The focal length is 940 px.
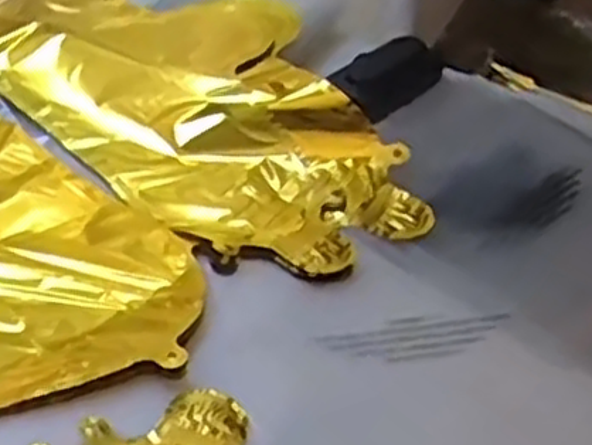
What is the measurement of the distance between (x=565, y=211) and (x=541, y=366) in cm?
14.4

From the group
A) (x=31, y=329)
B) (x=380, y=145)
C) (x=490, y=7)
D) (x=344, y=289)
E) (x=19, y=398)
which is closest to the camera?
(x=19, y=398)

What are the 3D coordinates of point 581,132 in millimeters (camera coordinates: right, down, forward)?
(202, -65, 708)

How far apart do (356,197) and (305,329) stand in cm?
11.5

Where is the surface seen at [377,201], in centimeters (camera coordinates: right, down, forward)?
(4.9, -1.3, 59.4)

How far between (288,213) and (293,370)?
0.395 ft

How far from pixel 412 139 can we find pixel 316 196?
0.563ft

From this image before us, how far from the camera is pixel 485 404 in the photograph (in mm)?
490

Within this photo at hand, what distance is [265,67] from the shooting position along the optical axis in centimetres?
65.8

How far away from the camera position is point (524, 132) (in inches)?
27.09

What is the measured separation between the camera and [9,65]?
2.182 feet

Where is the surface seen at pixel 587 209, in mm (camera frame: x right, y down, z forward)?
(182, -9, 625)

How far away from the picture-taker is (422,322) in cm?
52.4

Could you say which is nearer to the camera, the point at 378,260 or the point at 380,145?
the point at 378,260

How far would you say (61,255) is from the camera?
0.522 m

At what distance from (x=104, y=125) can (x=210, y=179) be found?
0.288 ft

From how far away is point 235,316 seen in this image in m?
0.506

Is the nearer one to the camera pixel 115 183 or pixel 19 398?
pixel 19 398

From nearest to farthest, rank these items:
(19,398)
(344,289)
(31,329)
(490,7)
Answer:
1. (19,398)
2. (31,329)
3. (344,289)
4. (490,7)

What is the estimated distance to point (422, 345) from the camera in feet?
1.676

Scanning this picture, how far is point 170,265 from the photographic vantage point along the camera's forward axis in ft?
1.747

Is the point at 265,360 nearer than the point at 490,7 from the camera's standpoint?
Yes

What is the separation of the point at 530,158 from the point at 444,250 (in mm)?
142
